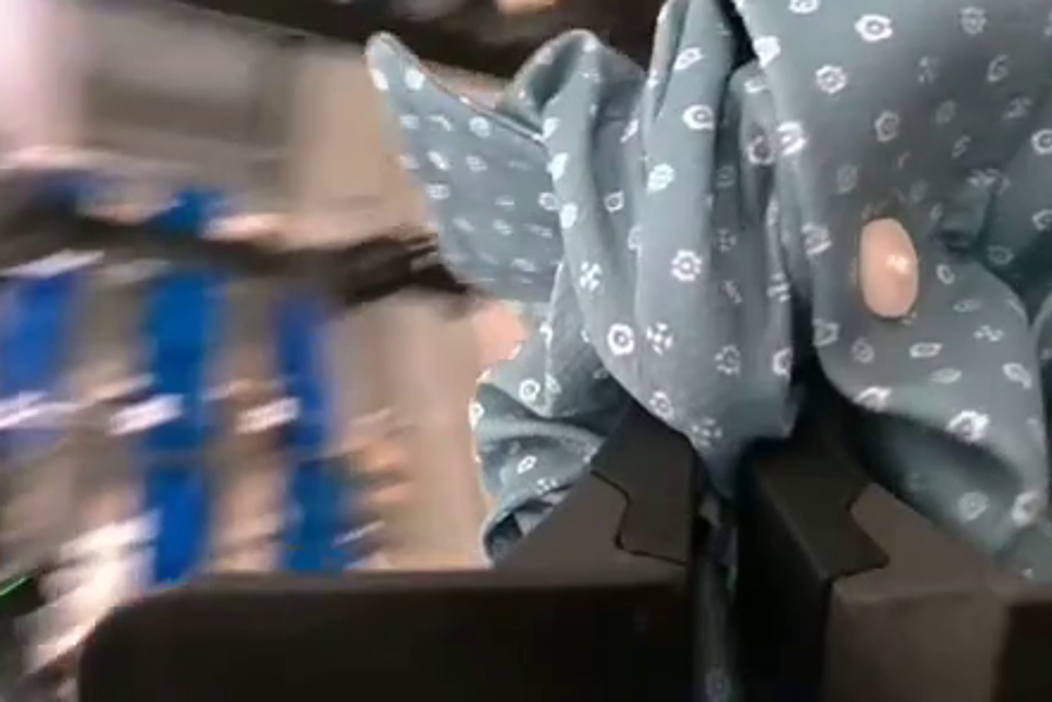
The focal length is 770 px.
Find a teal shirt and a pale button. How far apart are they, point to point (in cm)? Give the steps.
Teal shirt: pixel (677, 393), depth ~ 8.1 cm
Pale button: pixel (884, 270), depth ~ 8.7 cm
Gap across the image ~ 2.7 cm
Depth gap = 8.7 - 8.1 = 0.6 cm
Total distance = sqrt(gap across the image**2 + depth gap**2) = sqrt(2.7**2 + 0.6**2) = 2.8 cm
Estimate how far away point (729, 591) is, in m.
0.087
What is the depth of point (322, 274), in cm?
70.5
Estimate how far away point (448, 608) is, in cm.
3.4
